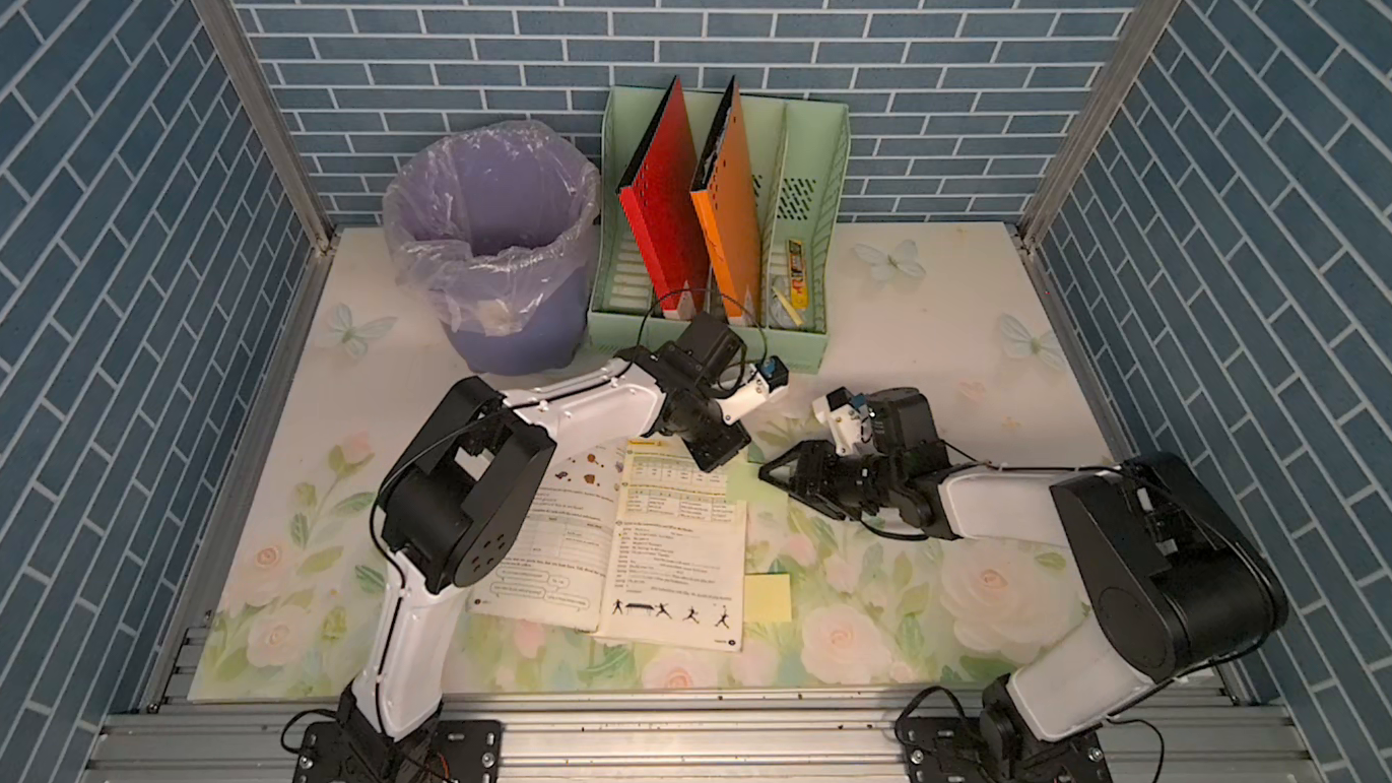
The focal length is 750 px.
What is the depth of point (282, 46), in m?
1.003
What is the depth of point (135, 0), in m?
0.823
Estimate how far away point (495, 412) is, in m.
0.566
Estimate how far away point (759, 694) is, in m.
0.821
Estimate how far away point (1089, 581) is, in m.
0.508
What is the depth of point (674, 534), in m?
0.894
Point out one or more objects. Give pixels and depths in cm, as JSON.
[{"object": "purple trash bin", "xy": [491, 229], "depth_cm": 104.0}, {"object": "red folder", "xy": [663, 198], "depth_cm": 87.3}, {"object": "orange folder", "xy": [722, 187], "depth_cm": 87.9}, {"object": "pens in organizer", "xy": [798, 298], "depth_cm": 112.9}]
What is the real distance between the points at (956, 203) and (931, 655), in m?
0.720
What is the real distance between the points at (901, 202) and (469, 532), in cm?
95.4
